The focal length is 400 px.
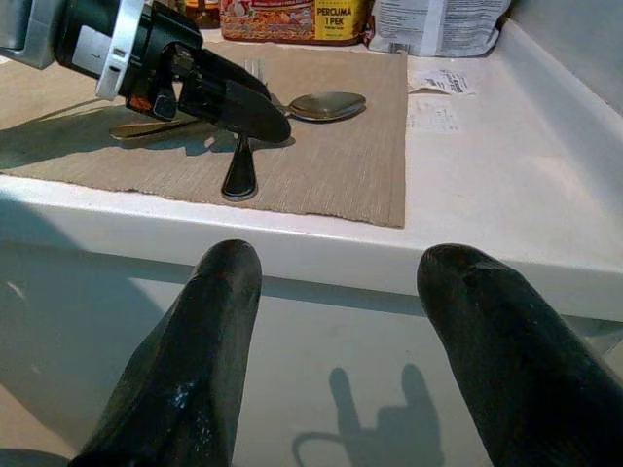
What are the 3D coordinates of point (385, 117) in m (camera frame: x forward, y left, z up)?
(0.319, -0.061, 0.091)

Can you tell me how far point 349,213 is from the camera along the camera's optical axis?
0.22 metres

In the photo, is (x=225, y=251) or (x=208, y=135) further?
(x=208, y=135)

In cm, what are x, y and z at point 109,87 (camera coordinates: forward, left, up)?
(21.4, 10.9, 7.8)

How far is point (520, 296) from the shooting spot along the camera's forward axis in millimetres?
70

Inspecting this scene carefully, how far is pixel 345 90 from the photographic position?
0.36 m

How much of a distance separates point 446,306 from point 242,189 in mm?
165

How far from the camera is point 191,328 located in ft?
0.21

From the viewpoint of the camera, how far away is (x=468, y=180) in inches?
9.79

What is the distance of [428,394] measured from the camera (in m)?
0.29

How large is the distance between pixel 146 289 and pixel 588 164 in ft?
0.99

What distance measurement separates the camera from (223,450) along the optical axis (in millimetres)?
66

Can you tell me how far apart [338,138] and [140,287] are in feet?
0.57

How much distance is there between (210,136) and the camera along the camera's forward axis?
0.944 ft

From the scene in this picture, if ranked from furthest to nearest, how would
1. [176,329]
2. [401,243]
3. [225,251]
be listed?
[401,243] > [225,251] > [176,329]

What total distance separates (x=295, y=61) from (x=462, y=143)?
231 mm

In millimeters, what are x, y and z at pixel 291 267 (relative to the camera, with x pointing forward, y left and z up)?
(221, 10, -21)

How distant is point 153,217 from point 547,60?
347 mm

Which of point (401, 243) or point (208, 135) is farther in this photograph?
point (208, 135)

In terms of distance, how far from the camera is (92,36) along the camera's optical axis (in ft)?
0.68

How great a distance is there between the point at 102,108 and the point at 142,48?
138mm

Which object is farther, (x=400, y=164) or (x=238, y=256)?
(x=400, y=164)

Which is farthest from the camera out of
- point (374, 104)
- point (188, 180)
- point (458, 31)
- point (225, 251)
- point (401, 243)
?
point (458, 31)
